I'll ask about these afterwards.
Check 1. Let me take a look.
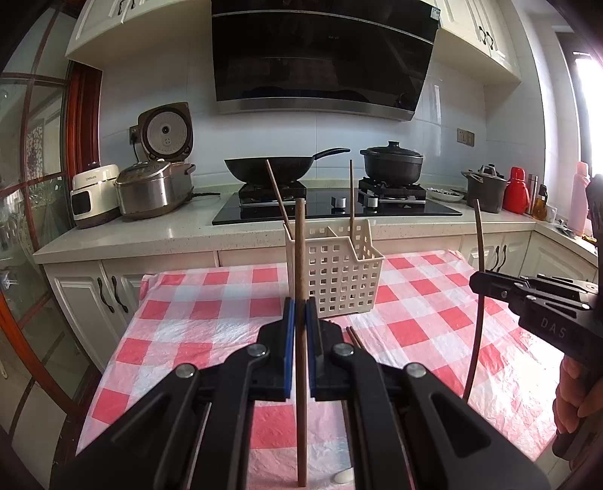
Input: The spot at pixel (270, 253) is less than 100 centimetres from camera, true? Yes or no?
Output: yes
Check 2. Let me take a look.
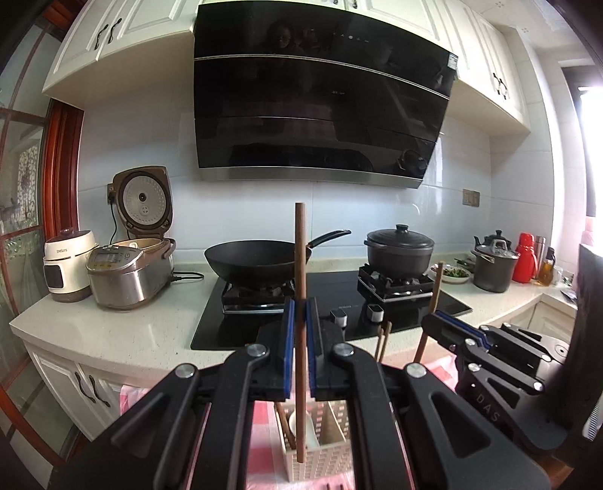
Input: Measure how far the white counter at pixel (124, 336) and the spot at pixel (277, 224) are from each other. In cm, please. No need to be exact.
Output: roughly 70 centimetres
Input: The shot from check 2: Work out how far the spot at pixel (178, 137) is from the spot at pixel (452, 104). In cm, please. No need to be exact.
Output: roughly 128 centimetres
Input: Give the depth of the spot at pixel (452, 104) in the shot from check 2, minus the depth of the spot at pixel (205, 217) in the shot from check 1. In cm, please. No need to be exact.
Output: 17 centimetres
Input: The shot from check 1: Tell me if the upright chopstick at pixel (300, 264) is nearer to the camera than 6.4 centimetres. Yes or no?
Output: no
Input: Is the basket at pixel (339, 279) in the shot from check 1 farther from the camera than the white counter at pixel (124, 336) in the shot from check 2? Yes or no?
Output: no
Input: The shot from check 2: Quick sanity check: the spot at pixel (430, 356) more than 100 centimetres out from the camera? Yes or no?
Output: no
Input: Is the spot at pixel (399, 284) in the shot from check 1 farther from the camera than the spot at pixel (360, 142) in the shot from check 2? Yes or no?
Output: no
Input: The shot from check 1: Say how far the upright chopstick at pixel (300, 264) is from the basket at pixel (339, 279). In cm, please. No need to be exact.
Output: roughly 22 centimetres
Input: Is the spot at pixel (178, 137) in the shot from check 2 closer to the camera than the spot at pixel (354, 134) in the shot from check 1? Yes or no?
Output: yes
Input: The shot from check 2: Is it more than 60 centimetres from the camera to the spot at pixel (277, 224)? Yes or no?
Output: yes
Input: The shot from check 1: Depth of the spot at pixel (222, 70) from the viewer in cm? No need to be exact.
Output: roughly 67 centimetres
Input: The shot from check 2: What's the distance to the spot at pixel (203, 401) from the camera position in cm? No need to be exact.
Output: roughly 6 centimetres
